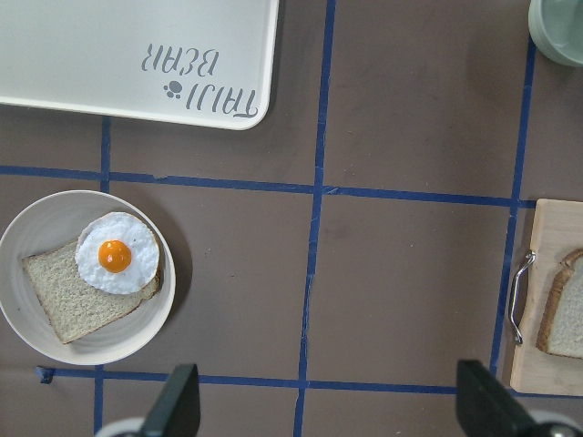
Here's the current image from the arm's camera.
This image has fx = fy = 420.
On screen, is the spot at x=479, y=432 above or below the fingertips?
below
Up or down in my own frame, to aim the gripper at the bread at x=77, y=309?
down
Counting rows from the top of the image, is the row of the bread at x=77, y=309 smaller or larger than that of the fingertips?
smaller
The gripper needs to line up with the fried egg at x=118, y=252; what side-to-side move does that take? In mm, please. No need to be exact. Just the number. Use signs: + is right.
-200
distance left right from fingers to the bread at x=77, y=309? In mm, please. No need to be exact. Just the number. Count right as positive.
-252
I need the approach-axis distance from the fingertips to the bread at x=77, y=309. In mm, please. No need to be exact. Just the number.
296
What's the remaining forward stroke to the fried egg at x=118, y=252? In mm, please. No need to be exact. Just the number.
288
